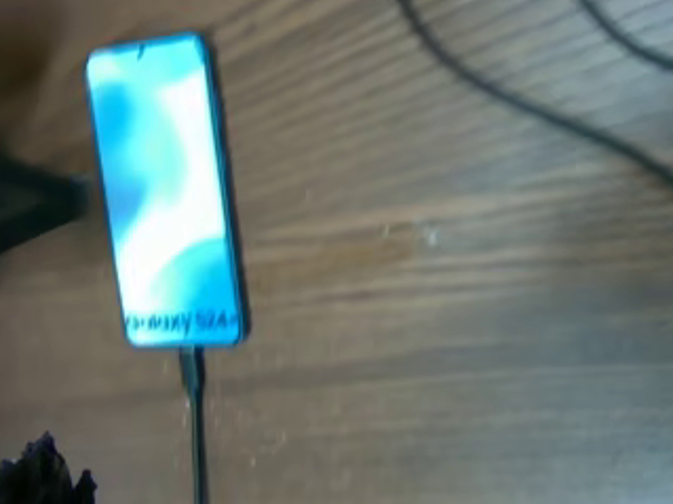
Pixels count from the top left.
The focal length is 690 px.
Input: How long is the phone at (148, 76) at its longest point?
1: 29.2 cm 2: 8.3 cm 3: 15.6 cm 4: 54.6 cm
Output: 3
